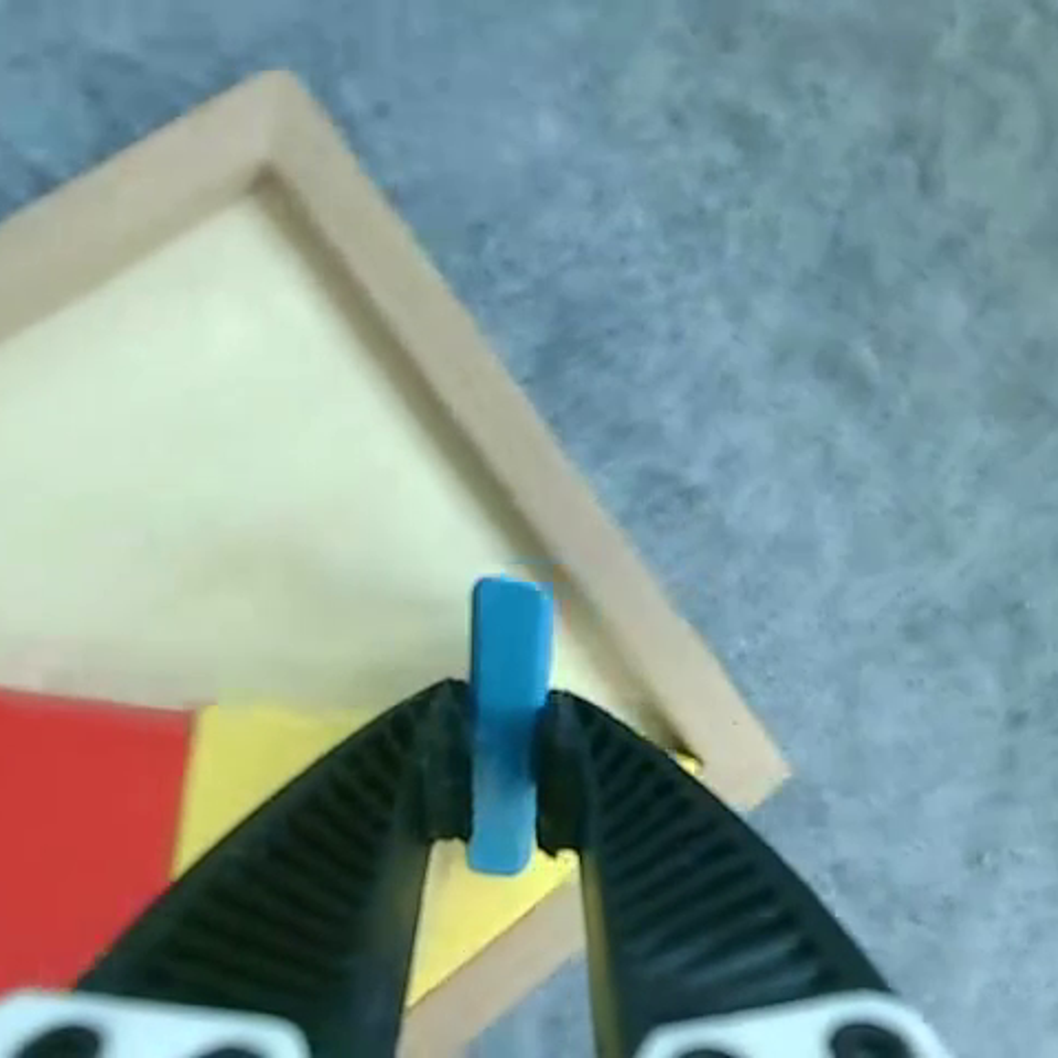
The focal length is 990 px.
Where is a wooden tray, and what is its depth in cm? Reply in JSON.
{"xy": [186, 441], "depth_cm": 13.2}
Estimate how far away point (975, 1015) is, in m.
0.166
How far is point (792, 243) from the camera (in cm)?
15.9
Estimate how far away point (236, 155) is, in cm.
13.1
